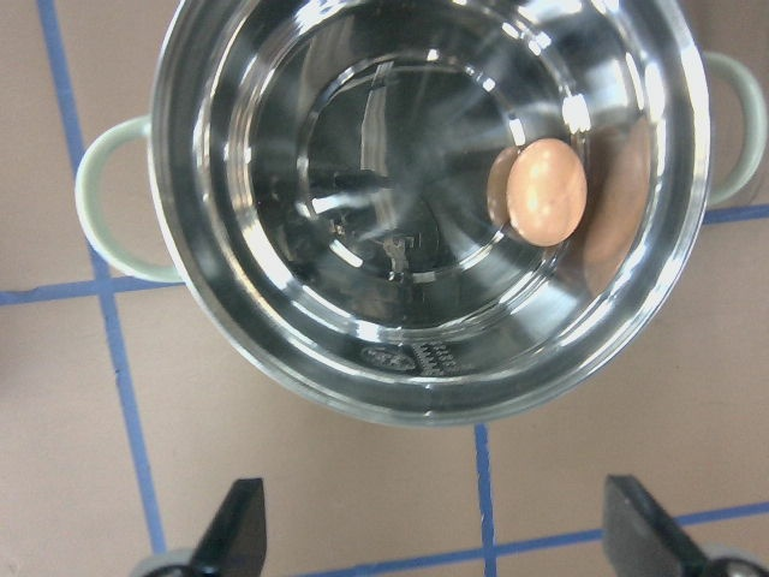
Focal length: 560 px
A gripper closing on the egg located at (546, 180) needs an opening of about 4.1 cm.
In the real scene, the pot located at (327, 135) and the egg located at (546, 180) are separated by 12.2 cm, point to point.
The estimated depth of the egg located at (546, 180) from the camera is 29.1 cm.
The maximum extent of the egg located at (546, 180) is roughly 5.8 cm.
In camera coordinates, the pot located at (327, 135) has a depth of 31.0 cm.
